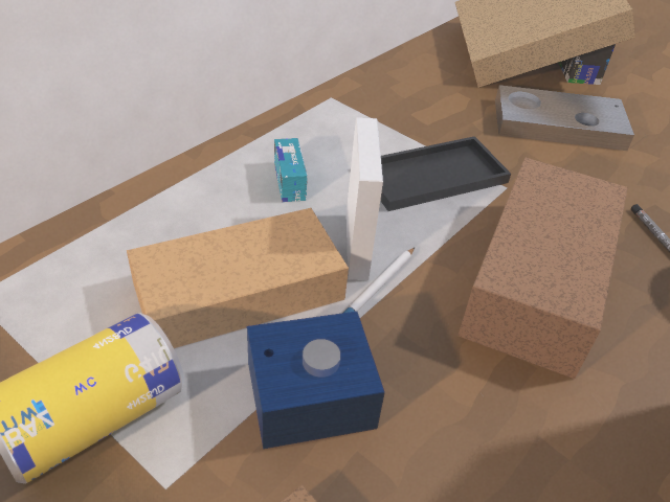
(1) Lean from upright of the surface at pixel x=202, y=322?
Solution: 0 deg
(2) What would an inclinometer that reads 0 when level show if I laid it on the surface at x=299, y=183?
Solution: 90 deg
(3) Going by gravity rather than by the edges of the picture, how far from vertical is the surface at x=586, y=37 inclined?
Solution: 0 deg
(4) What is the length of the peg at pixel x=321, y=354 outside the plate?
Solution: 1 cm
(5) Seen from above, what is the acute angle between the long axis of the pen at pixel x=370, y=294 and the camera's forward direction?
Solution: 33 deg
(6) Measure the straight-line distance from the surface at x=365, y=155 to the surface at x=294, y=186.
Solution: 13 cm
